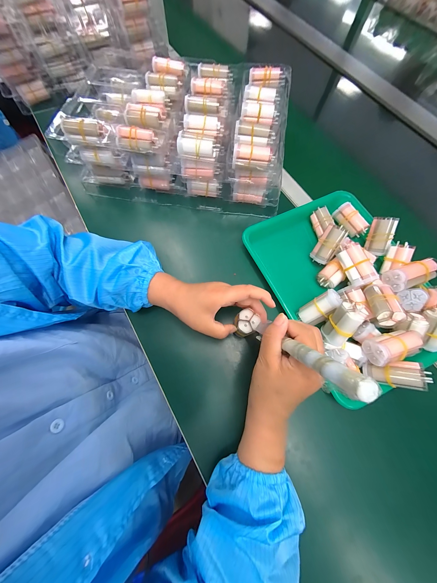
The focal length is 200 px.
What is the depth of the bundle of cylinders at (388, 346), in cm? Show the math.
Edge pixels: (364, 356), (422, 338)
True size ≈ 8.5 cm
Size in the image = √((422 - 364)² + (356 - 338)²) = 61 px
Depth = focal length · true size / size in the image = 200 · 8.5 / 61 = 27.9 cm
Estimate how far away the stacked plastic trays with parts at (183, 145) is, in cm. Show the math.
Edge pixels: (46, 129), (284, 151)
True size ≈ 49.5 cm
Size in the image = √((284 - 46)² + (151 - 129)²) = 239 px
Depth = focal length · true size / size in the image = 200 · 49.5 / 239 = 41.4 cm
